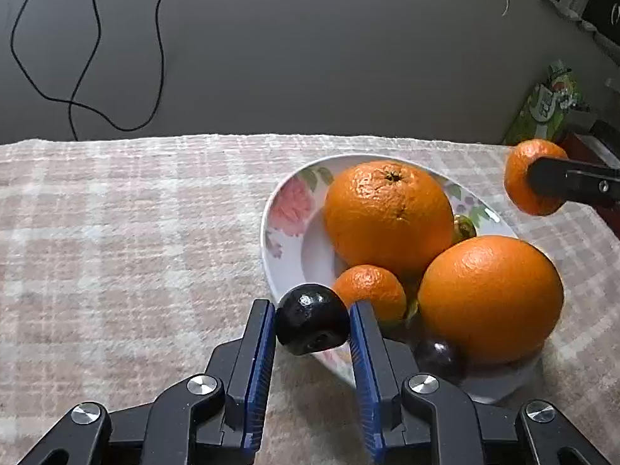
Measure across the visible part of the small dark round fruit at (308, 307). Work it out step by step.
Real span ≈ 2.3 cm
Edges: (303, 284), (318, 352)
Span in the image = √((318 − 303)² + (352 − 284)²) = 70 px
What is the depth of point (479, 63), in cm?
69.8
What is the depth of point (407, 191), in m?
0.20
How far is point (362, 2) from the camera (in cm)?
53.5
